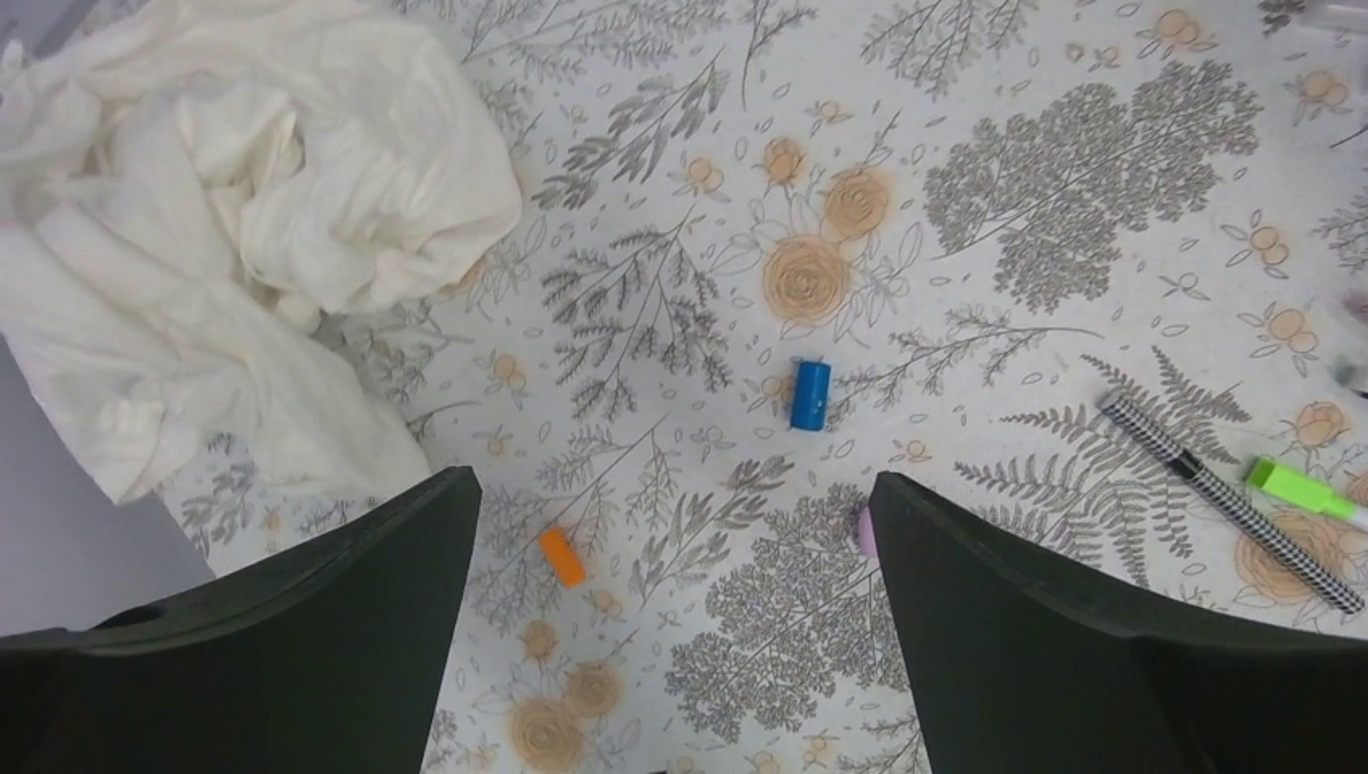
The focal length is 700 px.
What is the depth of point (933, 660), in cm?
11.4
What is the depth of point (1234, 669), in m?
0.052
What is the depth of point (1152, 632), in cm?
6.5
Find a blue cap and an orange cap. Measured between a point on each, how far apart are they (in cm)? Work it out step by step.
Blue cap: pixel (813, 371), depth ≈ 31.4 cm
Orange cap: pixel (554, 540), depth ≈ 35.9 cm
Difference across the image ≈ 15.3 cm
Depth difference = 35.9 − 31.4 = 4.5 cm
Distance = √(difference across the image² + depth difference²) = √(15.3² + 4.5²) = 15.9 cm
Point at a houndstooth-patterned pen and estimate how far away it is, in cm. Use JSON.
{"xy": [1123, 411], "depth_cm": 29.3}
